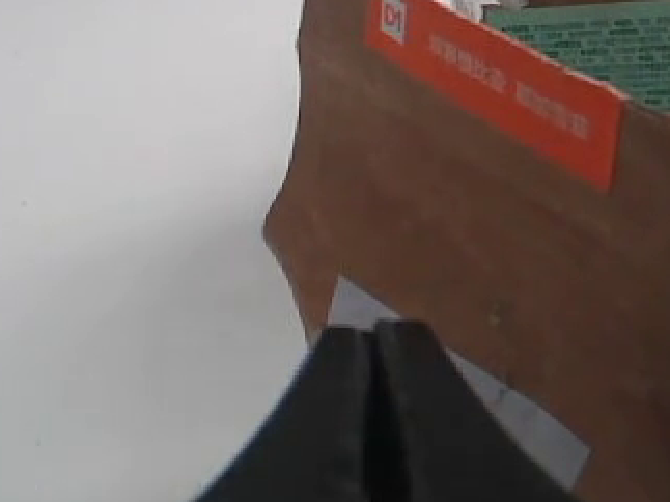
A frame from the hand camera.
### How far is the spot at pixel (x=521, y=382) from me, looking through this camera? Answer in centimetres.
About 20.4 cm.

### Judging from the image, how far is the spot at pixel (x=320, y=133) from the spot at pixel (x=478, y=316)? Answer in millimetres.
About 57 mm apart.

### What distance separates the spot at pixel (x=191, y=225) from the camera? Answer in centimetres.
It's roughly 42.8 cm from the lens.

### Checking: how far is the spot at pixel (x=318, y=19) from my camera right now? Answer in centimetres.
The spot at pixel (x=318, y=19) sits about 21.3 cm away.

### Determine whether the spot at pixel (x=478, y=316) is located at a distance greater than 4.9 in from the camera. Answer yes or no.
Yes.

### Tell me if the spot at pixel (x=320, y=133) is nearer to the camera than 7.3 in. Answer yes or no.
No.

